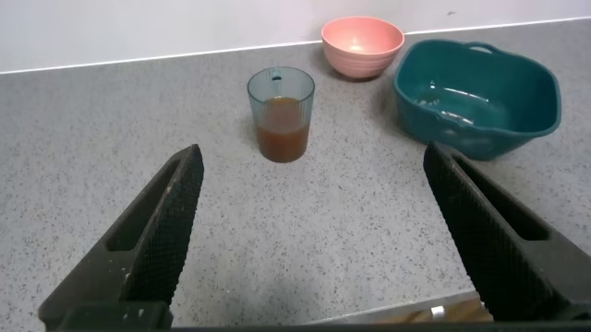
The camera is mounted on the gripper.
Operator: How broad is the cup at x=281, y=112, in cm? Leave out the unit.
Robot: 7.5
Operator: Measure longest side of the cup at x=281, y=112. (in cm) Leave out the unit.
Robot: 13.0
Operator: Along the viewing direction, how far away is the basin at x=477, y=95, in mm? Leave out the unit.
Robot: 512
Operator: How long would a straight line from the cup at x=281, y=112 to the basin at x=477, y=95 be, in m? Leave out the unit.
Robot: 0.374
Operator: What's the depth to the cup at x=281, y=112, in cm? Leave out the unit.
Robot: 35.8
